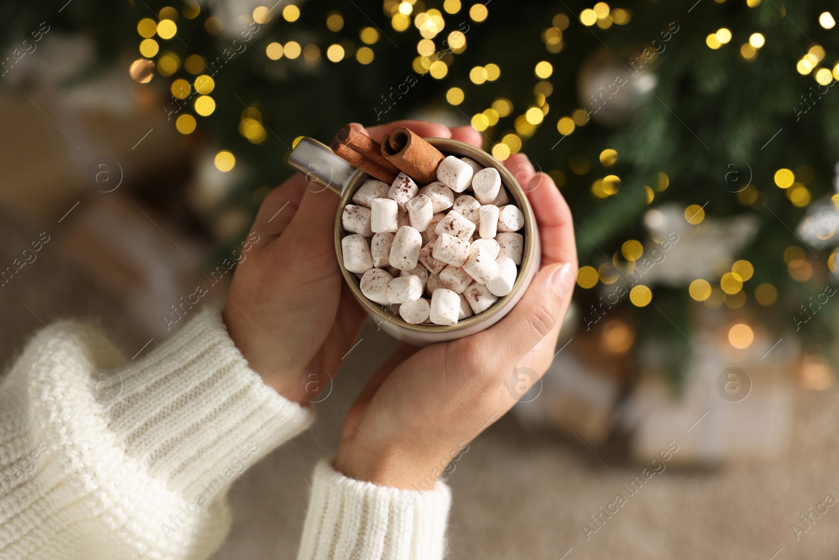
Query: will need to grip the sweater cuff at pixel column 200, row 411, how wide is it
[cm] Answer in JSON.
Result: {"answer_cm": 9.0}
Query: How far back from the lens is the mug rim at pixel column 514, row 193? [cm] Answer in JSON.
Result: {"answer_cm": 30.1}
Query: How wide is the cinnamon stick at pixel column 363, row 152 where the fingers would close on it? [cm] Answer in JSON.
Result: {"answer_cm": 1.4}
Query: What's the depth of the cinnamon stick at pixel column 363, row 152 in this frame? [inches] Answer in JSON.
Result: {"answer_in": 11.7}
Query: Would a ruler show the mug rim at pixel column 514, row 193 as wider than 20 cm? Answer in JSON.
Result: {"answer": false}
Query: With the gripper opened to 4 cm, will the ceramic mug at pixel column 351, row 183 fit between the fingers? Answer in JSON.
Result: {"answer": false}
